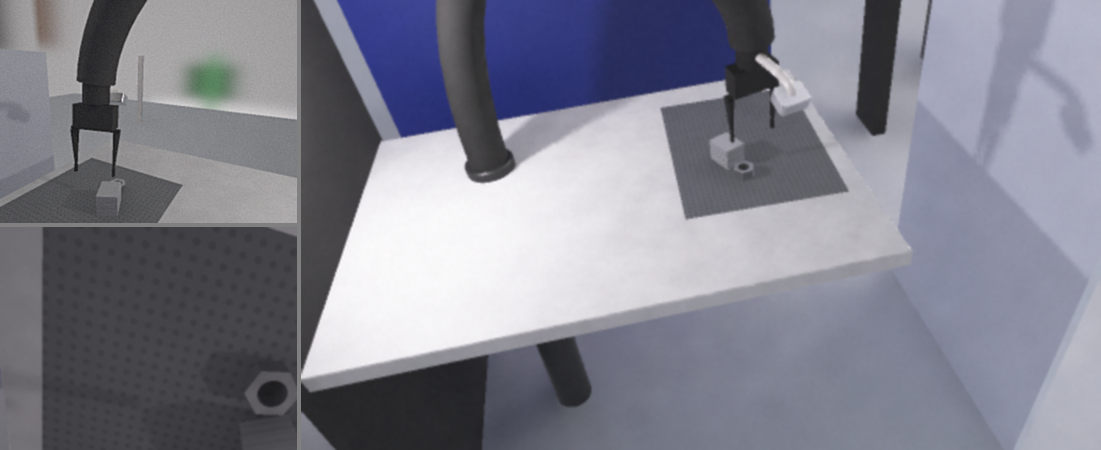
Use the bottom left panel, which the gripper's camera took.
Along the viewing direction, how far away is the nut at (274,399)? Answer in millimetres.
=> About 165 millimetres.
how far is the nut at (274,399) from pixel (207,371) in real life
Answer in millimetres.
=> About 51 millimetres.
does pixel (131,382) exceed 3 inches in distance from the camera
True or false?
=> True.
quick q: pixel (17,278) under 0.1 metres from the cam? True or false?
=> False.
